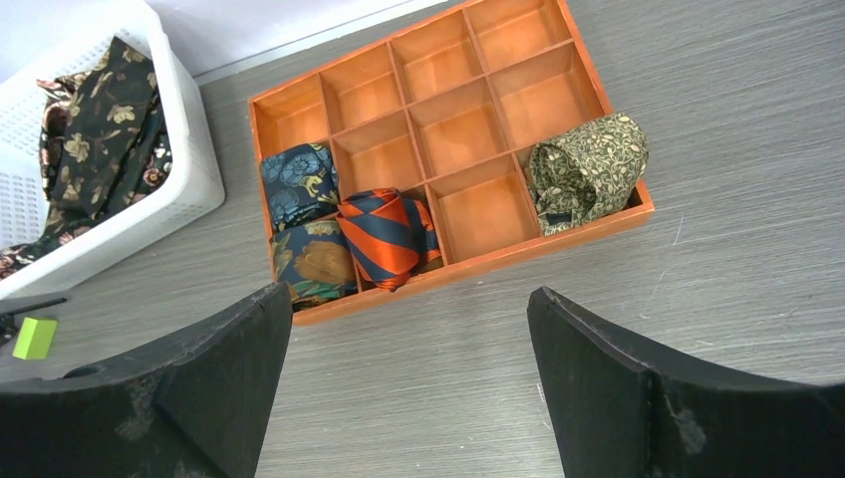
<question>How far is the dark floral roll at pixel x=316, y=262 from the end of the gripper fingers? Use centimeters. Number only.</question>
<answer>25.3</answer>
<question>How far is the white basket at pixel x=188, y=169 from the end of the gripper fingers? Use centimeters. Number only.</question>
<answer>35.4</answer>
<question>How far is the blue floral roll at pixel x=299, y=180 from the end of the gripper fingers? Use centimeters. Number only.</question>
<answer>29.2</answer>
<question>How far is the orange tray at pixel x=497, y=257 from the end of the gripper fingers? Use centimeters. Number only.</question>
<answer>22.6</answer>
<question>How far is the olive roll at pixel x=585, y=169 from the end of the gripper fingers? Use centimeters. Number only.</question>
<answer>22.2</answer>
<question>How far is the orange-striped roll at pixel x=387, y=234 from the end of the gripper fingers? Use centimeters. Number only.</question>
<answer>19.8</answer>
